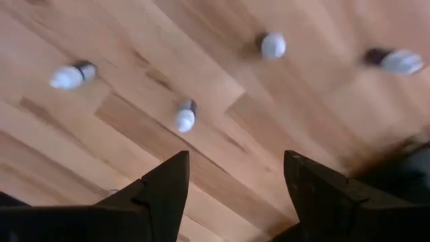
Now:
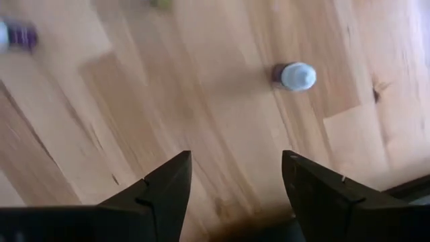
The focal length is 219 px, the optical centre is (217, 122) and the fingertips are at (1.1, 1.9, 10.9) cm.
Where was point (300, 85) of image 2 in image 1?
[406, 70]
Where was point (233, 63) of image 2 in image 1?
[333, 65]
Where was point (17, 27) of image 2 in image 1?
[184, 102]
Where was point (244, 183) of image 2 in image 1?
[359, 140]
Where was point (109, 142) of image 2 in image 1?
[258, 149]
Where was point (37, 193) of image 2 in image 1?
[225, 193]
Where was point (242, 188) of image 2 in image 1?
[358, 143]
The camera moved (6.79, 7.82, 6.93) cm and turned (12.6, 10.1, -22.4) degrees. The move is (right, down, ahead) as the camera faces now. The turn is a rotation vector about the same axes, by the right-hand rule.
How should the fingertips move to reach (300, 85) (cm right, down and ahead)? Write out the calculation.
In image 1: (406, 70)
Lens distortion: small
Corrected for the turn = (406, 70) rotated by (-12.6, -10.1, 22.4) degrees = (345, 181)
Shift in y = 181 - 85 = 96 px
Pixels from centre = 181 - 122 = 59 px
Depth = (focal length × move down - pixels from centre × move ahead) / shift = (219 × 7.82 - 59 × 6.93) / 96 = (1712.58 - 408.87) / 96 = 1303.71 / 96 = 13.6 cm
Right of the camera = (x - centre x) × depth / focal length = (300 - 217) × 13.6 / 219 = 5.2 cm
Down from the camera = (y - centre y) × depth / focal length = (85 - 122) × 13.6 / 219 = -2.3 cm
Offset = (right, down, depth) - fingertips = (5.2, -2.3, 13.6) - (1.1, 1.9, 10.9) = (4.1, -4.2, 2.7) cm
Would closing now pinch that exact spot? no
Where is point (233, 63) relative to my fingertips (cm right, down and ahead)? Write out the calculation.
In image 1: (333, 65)
Lens distortion: small
Corrected for the turn = (333, 65) rotated by (-12.6, -10.1, 22.4) degrees = (290, 153)
Shift in y = 153 - 63 = 90 px
Pixels from centre = 153 - 122 = 31 px
Depth = (focal length × move down - pixels from centre × move ahead) / shift = (219 × 7.82 - 31 × 6.93) / 90 = (1712.58 - 214.83) / 90 = 1497.75 / 90 = 16.6 cm
Right of the camera = (x - centre x) × depth / focal length = (233 - 217) × 16.6 / 219 = 1.2 cm
Down from the camera = (y - centre y) × depth / focal length = (63 - 122) × 16.6 / 219 = -4.5 cm
Offset = (right, down, depth) - fingertips = (1.2, -4.5, 16.6) - (1.1, 1.9, 10.9) = (0.1, -6.4, 5.7) cm
Would closing now pinch that exact spot? no
